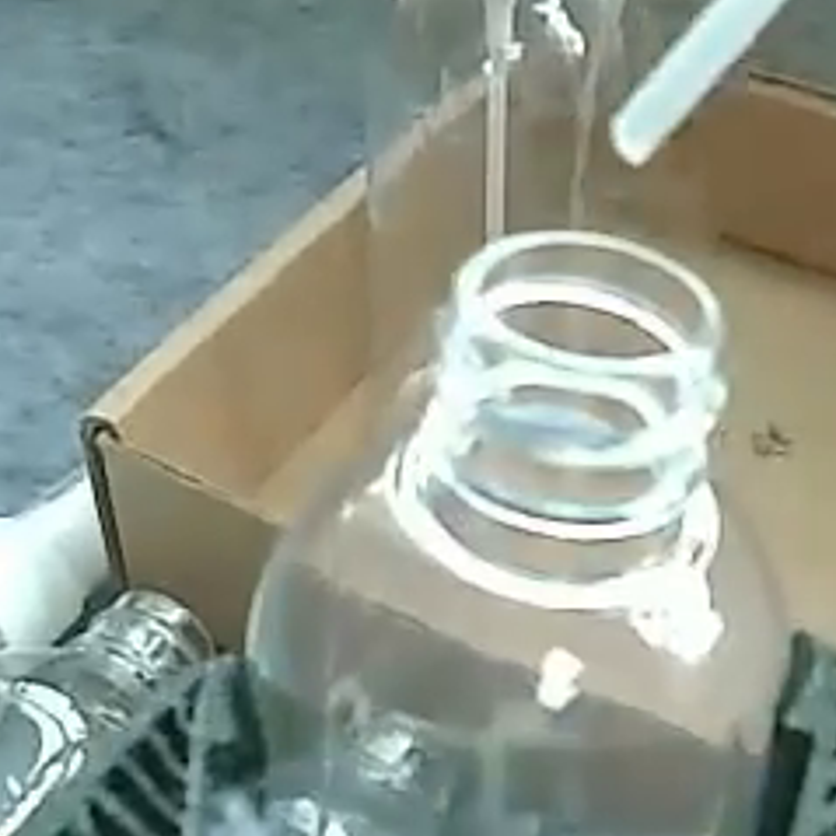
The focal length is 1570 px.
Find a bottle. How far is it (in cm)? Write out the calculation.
Position in the image: (519, 627)
Opposite edges: (259, 722), (761, 763)
Size in pixels = √((761 − 259)² + (763 − 722)²) = 504 px
Real size ≈ 3.9 cm
Distance = focal length × real size ÷ size in pixels = 1570 × 3.9 ÷ 504 = 12.1 cm
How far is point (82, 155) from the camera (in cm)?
37.1
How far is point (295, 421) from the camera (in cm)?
29.1
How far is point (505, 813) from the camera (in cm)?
11.9
